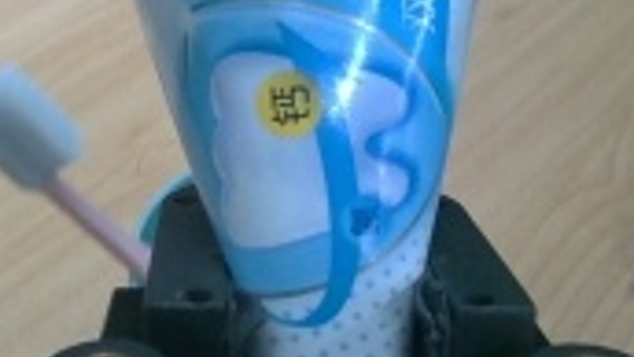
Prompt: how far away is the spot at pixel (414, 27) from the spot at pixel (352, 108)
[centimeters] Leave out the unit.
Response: 1.0

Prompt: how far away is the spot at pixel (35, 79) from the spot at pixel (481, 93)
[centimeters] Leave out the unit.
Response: 22.7

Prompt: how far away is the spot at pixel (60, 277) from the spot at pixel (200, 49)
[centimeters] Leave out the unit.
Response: 25.5

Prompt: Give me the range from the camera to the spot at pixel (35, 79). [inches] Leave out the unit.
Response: 15.0

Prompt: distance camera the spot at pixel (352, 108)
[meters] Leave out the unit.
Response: 0.079

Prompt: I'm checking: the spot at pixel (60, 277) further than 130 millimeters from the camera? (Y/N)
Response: Y

